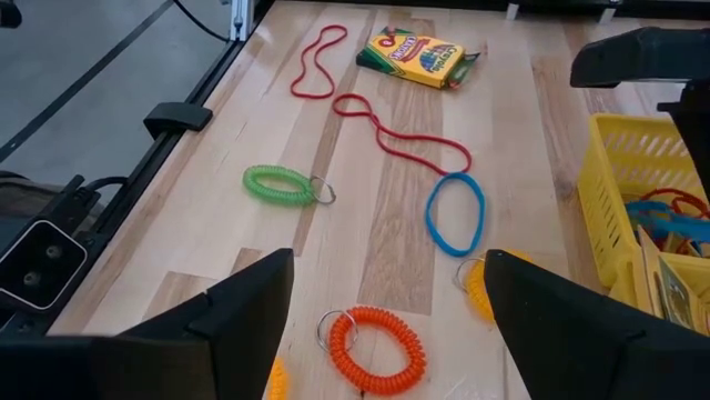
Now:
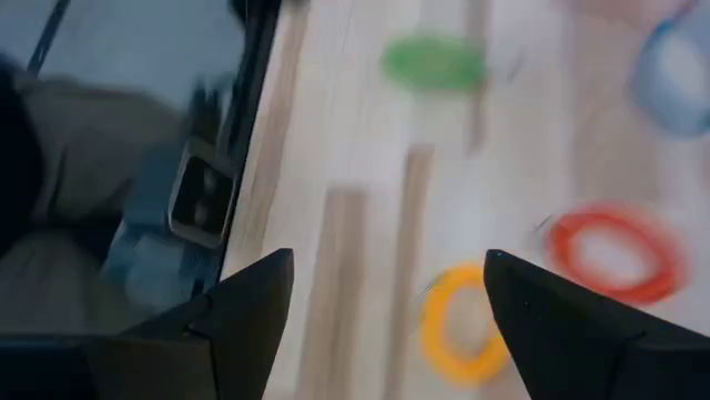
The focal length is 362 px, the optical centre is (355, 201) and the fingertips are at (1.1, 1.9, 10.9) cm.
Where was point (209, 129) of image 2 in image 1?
[76, 210]
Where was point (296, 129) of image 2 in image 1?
[159, 223]
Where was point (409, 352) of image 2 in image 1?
out of view
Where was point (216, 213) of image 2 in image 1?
[52, 281]
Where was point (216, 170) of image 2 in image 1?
[66, 238]
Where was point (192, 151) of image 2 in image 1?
[44, 217]
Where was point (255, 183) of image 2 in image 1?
[107, 264]
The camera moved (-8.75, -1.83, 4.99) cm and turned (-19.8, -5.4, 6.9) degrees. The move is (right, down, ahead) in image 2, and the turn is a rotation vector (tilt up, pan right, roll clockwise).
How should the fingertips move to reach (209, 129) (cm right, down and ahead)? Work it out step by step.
In image 1: (76, 210)
Lens distortion: small
Corrected for the turn = (76, 210) rotated by (19.8, 5.4, -6.9) degrees = (114, 116)
Shift in x = 114 − 209 = -95 px
Pixels from centre = 114 − 355 = -241 px
Depth = (focal length × move right − pixels from centre × move ahead) / shift = (362 × (-8.75) − (-241) × 4.99) / (-95) = (-3167.5 − (-1202.59)) / (-95) = -1964.91 / (-95) = 20.7 cm
Right of the camera = (x − centre x) × depth / focal length = (209 − 355) × 20.7 / 362 = -8.3 cm
Down from the camera = (y − centre y) × depth / focal length = (129 − 201) × 20.7 / 362 = -4.1 cm
From the fingertips = (right, down, depth) − fingertips = (-8.3, -4.1, 20.7) − (1.1, 1.9, 10.9) = (-9.4, -6.0, 9.8) cm
Between the fingers? no
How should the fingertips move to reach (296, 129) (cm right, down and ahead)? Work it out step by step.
In image 1: (159, 223)
Lens distortion: small
Corrected for the turn = (159, 223) rotated by (19.8, 5.4, -6.9) degrees = (193, 119)
Shift in x = 193 − 296 = -103 px
Pixels from centre = 193 − 355 = -162 px
Depth = (focal length × move right − pixels from centre × move ahead) / shift = (362 × (-8.75) − (-162) × 4.99) / (-103) = (-3167.5 − (-808.38)) / (-103) = -2359.12 / (-103) = 22.9 cm
Right of the camera = (x − centre x) × depth / focal length = (296 − 355) × 22.9 / 362 = -3.7 cm
Down from the camera = (y − centre y) × depth / focal length = (129 − 201) × 22.9 / 362 = -4.6 cm
From the fingertips = (right, down, depth) − fingertips = (-3.7, -4.6, 22.9) − (1.1, 1.9, 10.9) = (-4.8, -6.5, 12.0) cm
Between the fingers? no
